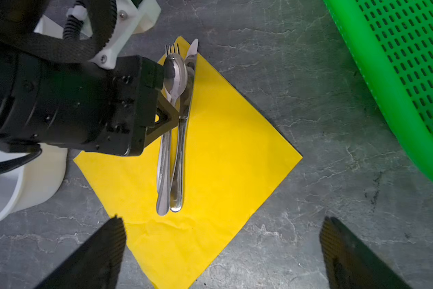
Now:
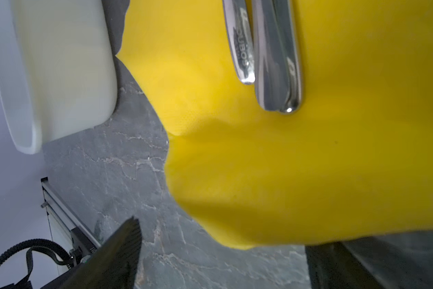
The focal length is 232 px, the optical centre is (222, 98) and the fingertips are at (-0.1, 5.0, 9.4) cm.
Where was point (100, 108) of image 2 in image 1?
[47, 193]
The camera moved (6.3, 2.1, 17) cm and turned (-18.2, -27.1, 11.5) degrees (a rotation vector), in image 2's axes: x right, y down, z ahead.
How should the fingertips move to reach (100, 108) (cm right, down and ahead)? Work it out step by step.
Same point in image 1: (47, 193)
Lens distortion: small
Corrected for the turn = (47, 193) rotated by (18.2, 27.1, -11.5) degrees = (198, 120)
Disparity in x = 198 - 100 = 98 px
Pixels from centre = 198 - 222 = -24 px
Depth = (focal length * move right - pixels from centre * move ahead) / disparity = (232 * 6.3 - (-24) * 17) / 98 = (1461.6 - (-408)) / 98 = 1869.6 / 98 = 19.1 cm
Right of the camera = (x - centre x) * depth / focal length = (100 - 222) * 19.1 / 232 = -10.0 cm
Down from the camera = (y - centre y) * depth / focal length = (108 - 98) * 19.1 / 232 = 0.8 cm
From the fingertips = (right, down, depth) - fingertips = (-10.0, 0.8, 19.1) - (-0.1, 5.0, 9.4) = (-9.9, -4.2, 9.7) cm
Between the fingers? no
